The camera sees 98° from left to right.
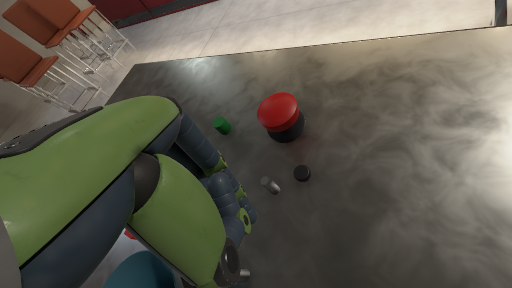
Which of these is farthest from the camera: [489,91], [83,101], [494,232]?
[83,101]

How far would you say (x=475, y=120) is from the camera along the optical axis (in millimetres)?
354

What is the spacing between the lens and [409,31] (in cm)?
146.2

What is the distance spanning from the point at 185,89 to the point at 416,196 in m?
0.72

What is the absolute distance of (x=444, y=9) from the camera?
4.681 feet

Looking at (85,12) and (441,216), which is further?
(85,12)

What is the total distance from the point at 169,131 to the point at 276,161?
0.39 metres

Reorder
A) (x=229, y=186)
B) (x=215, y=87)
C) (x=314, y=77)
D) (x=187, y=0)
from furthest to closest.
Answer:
(x=187, y=0), (x=215, y=87), (x=314, y=77), (x=229, y=186)

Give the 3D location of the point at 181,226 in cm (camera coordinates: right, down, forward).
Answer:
(-2.6, 2.9, 7.9)

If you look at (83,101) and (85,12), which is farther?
(83,101)

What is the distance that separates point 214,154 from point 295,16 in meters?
2.33

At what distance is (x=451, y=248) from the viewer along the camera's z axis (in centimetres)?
29.5

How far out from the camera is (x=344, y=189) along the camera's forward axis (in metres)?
0.39

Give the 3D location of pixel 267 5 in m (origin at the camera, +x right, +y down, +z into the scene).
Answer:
(0.126, -1.517, 2.436)

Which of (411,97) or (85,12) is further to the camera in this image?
(85,12)

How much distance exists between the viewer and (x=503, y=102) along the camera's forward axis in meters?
0.35

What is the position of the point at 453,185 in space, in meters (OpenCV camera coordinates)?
(0.290, 0.061, 0.327)

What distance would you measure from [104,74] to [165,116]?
4.48m

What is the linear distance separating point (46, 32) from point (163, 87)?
11.046 feet

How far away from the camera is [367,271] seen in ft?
1.06

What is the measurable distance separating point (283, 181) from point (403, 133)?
0.23 metres

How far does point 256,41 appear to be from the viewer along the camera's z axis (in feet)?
7.18

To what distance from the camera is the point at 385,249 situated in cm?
32.5
